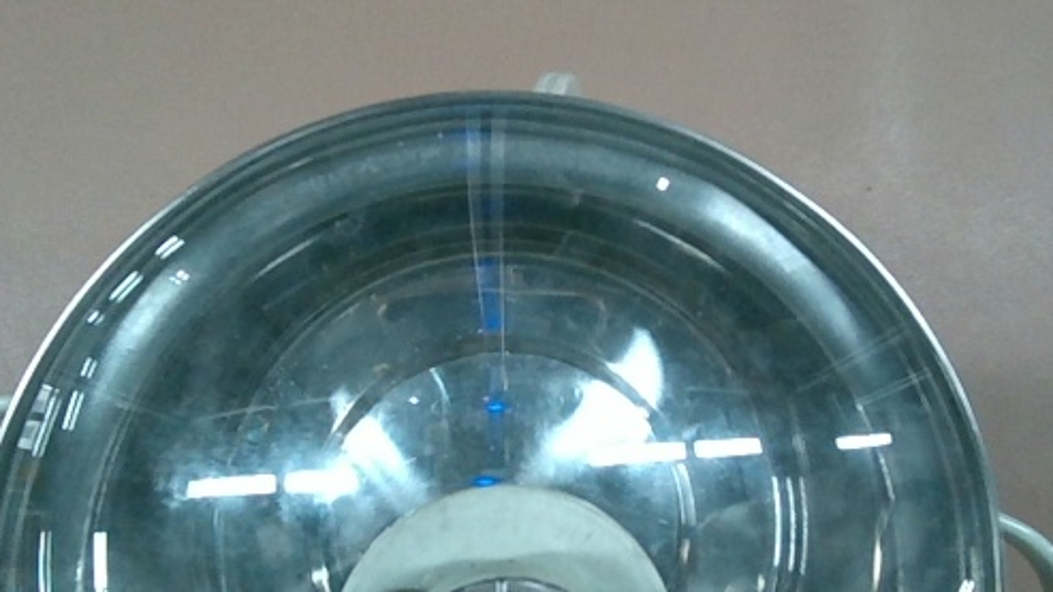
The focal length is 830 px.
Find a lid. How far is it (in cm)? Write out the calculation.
Position in the image: (549, 302)
Endpoints: (6, 422), (978, 441)
Size in pixels = √((978 − 6)² + (441 − 422)²) = 972 px
Actual size ≈ 21.9 cm
Distance from the camera = focal length × actual size ÷ size in pixels = 830 × 21.9 ÷ 972 = 18.7 cm
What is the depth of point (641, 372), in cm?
20.7
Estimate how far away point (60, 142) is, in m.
0.315
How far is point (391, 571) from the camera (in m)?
0.161
